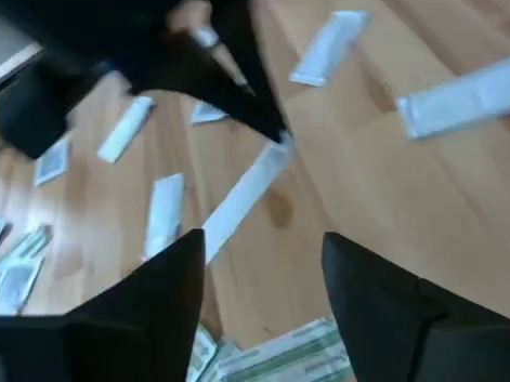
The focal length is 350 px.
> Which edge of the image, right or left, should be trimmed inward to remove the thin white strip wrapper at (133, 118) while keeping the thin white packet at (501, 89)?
Left.
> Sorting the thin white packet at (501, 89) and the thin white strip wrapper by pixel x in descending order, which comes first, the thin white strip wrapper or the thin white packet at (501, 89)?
The thin white packet.
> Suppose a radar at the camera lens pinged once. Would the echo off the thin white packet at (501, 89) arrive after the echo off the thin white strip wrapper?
No.
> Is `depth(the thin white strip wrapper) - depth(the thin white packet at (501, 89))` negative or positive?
Positive.
